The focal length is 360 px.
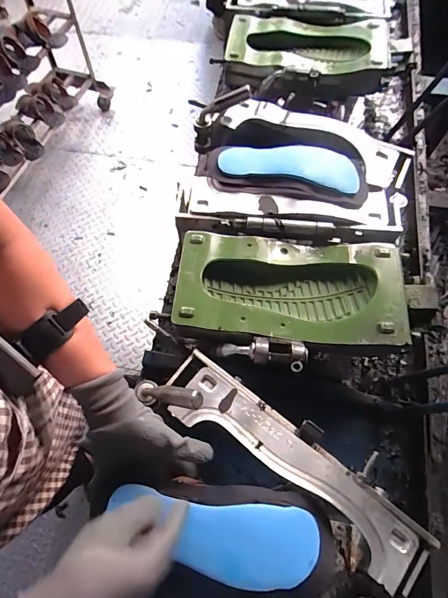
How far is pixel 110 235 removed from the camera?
159.0 cm

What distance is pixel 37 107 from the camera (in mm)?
1662

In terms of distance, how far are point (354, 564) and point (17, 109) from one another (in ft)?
6.75

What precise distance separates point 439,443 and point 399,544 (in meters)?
0.26

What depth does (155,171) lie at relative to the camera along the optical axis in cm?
174.0

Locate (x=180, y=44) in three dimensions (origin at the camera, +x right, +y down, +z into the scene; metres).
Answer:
(-0.260, -1.459, 2.129)

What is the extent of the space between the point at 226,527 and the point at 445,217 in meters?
1.61

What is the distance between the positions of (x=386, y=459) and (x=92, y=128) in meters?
1.96

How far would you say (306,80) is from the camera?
78.2 cm

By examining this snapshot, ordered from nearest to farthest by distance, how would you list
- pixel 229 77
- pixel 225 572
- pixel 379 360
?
pixel 225 572, pixel 379 360, pixel 229 77

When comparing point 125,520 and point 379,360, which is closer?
point 125,520

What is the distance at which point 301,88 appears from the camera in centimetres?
80.4

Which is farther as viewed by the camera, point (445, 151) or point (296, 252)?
point (445, 151)

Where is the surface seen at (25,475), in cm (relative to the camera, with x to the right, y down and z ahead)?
(-21.4, 19.0, 36.3)

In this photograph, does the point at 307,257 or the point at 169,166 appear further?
the point at 169,166

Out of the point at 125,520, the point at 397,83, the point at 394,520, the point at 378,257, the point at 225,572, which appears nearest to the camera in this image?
the point at 125,520

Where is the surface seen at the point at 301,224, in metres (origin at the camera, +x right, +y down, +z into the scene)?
(0.125, -0.121, 0.610)

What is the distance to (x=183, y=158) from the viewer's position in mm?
1805

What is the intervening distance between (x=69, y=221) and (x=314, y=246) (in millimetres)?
1343

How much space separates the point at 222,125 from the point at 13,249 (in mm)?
537

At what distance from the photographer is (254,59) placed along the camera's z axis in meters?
0.82

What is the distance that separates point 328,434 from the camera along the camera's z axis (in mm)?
625

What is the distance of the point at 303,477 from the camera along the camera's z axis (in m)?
0.44
